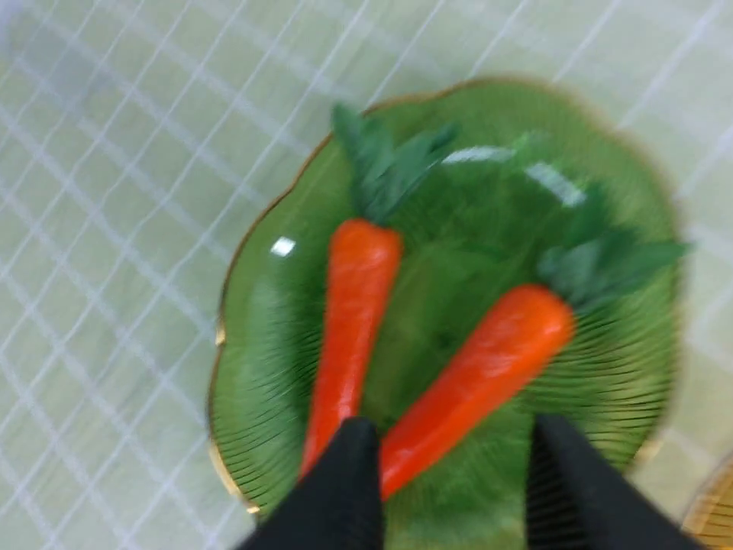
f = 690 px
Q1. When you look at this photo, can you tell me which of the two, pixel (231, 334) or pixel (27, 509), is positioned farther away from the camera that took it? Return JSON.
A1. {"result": "pixel (27, 509)"}

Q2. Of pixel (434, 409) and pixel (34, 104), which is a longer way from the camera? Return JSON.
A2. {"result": "pixel (34, 104)"}

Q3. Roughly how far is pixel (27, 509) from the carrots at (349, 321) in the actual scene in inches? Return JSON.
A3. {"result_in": 10.8}

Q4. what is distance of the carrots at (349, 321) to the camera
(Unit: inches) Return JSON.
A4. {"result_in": 14.5}

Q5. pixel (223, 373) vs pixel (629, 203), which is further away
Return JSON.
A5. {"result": "pixel (223, 373)"}

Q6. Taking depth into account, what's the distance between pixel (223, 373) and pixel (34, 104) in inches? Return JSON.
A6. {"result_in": 13.4}

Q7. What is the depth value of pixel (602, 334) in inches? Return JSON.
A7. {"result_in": 12.8}

